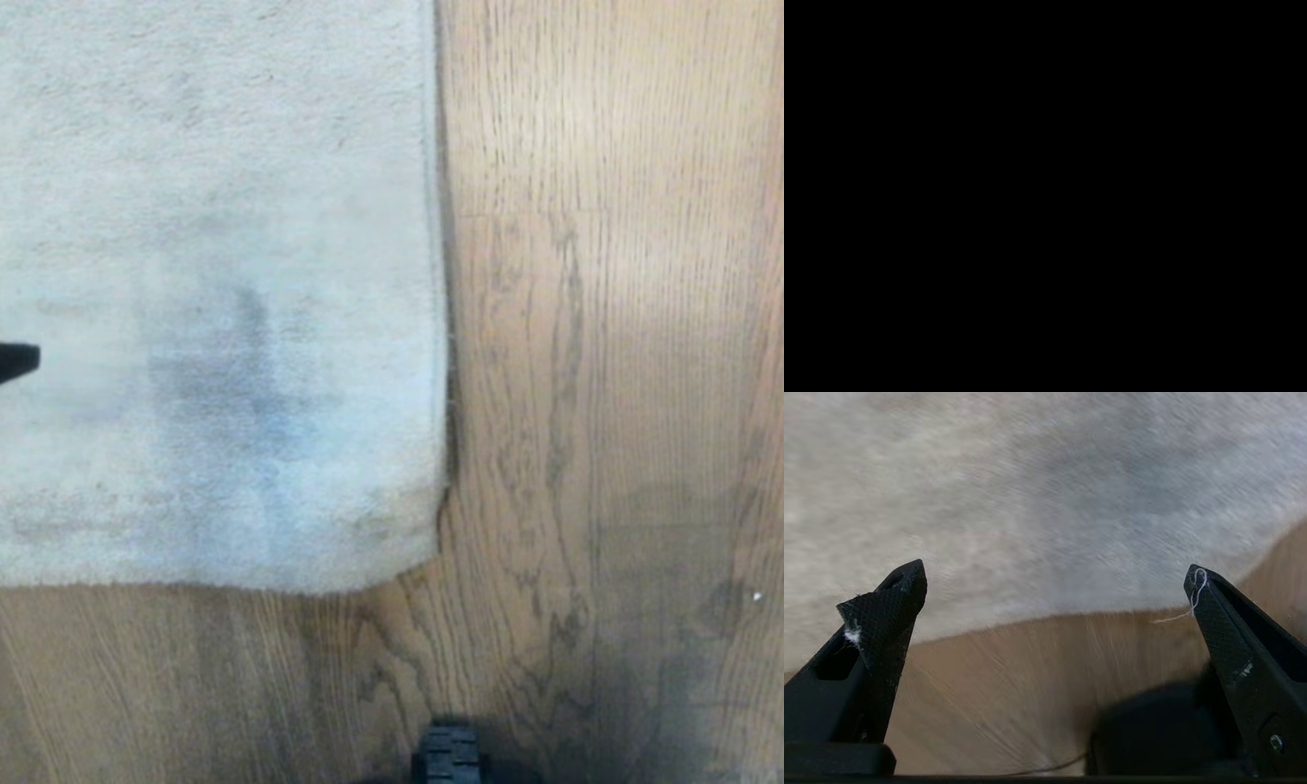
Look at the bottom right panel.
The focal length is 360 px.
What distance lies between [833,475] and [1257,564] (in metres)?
0.45

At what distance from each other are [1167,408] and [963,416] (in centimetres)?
16.3

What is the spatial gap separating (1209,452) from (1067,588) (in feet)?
0.64

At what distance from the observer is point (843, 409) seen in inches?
10.14

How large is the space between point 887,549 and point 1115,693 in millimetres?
474

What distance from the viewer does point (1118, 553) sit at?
15.36 inches

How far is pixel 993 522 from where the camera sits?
1.132 ft

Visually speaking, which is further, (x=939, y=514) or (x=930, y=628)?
(x=930, y=628)

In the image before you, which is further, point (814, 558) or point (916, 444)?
point (814, 558)

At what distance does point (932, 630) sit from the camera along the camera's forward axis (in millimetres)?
446

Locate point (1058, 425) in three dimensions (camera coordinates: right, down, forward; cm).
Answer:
(1.0, -13.1, 28.9)

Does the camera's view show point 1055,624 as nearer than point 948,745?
Yes

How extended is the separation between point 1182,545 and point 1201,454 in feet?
0.32

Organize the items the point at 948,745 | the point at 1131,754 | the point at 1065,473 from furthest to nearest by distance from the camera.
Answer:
the point at 948,745
the point at 1131,754
the point at 1065,473

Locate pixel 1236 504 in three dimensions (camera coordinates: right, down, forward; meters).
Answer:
(0.188, -0.083, 0.361)

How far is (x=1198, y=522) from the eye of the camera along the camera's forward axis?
0.37 metres

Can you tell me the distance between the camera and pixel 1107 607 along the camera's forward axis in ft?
1.47

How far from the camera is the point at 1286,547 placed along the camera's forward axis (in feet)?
1.45

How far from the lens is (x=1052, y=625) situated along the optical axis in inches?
19.06

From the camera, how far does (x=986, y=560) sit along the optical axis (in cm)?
37.8

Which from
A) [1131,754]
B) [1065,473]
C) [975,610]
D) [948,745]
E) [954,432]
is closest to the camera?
[954,432]

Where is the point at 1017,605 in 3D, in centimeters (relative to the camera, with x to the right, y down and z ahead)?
(-3.4, 2.1, 43.3)

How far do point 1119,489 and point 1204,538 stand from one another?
0.376 ft
